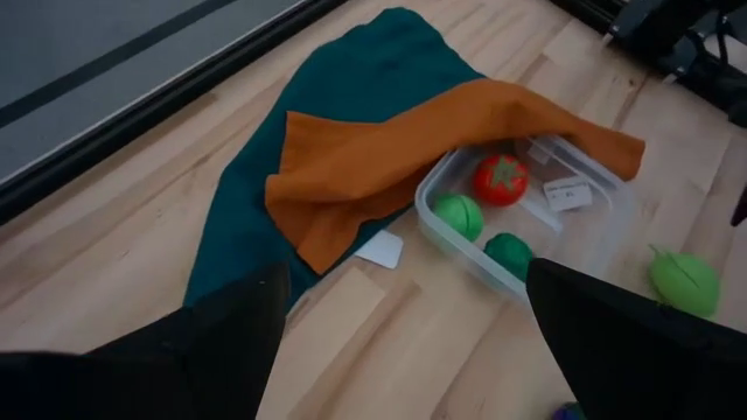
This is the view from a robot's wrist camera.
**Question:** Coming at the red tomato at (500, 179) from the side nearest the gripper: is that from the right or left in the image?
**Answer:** Left.

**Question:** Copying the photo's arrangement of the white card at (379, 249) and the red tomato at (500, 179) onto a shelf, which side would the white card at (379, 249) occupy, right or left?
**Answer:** Left.

